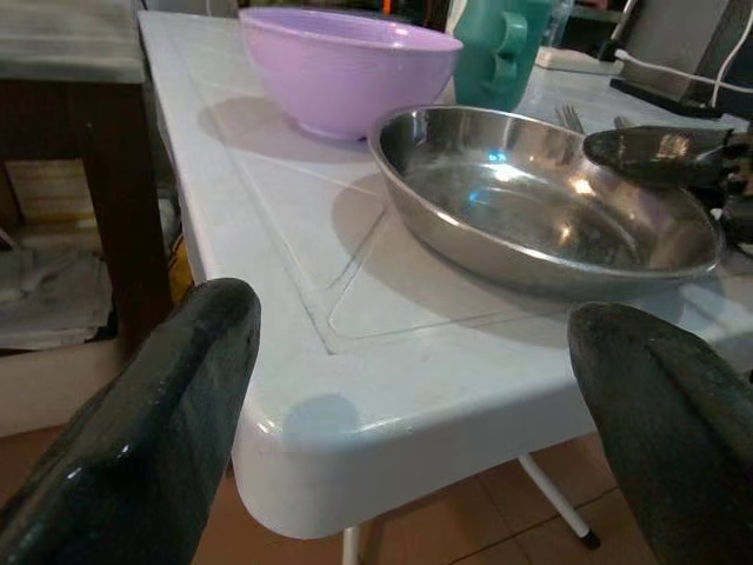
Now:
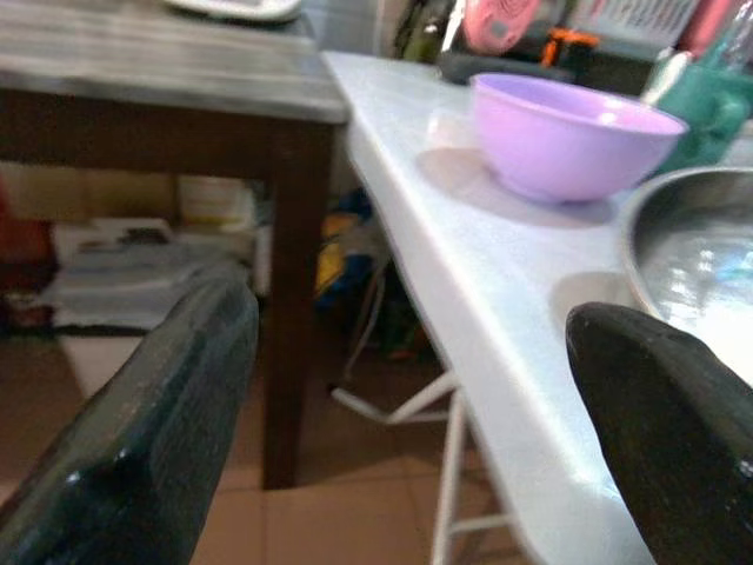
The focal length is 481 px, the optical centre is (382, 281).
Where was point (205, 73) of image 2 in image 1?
out of view
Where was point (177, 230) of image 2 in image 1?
[19, 233]
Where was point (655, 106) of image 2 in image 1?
[453, 34]
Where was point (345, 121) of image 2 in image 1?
[146, 81]
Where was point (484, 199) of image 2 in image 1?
[266, 142]
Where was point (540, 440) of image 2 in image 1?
hidden
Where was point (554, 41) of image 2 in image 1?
out of view
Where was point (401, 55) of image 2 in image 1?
hidden
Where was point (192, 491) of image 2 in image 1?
on the gripper
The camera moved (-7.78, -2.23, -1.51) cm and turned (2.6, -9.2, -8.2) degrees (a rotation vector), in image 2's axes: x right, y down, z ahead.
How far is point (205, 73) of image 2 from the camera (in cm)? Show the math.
Same point in image 1: out of view, so can't triangulate
Estimated depth ~ 47.3 cm
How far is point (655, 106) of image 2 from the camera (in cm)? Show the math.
Same point in image 1: (453, 34)
Lens distortion: small
Corrected for the turn = (453, 34) rotated by (-2.6, 9.2, 8.2) degrees = (566, 69)
Shift in x = 566 - 655 = -89 px
Pixels from centre = 566 - 382 = 184 px
Depth = (focal length * move right - pixels from centre * move ahead) / shift = (481 * (-7.78) - 184 * (-1.51)) / (-89) = (-3742.18 - (-277.84)) / (-89) = -3464.34 / (-89) = 38.9 cm
